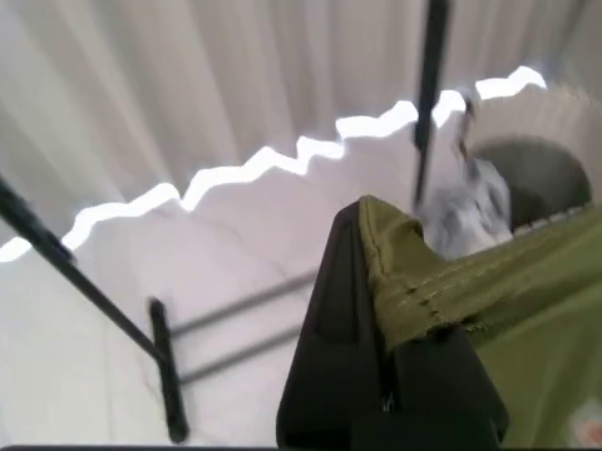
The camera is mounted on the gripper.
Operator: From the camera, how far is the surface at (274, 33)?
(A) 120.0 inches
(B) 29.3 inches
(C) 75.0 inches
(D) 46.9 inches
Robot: (D)
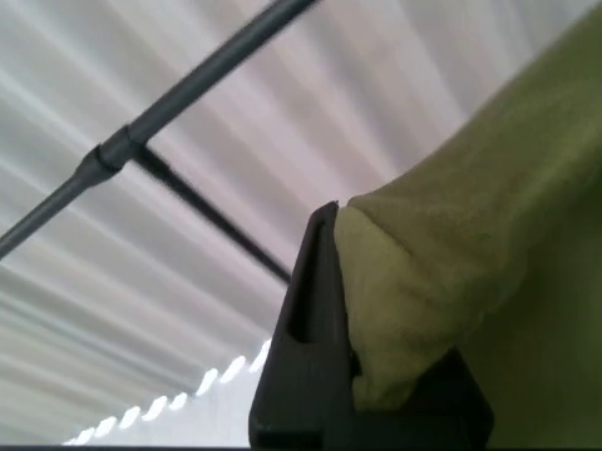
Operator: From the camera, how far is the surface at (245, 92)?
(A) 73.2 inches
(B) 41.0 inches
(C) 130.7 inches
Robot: (B)
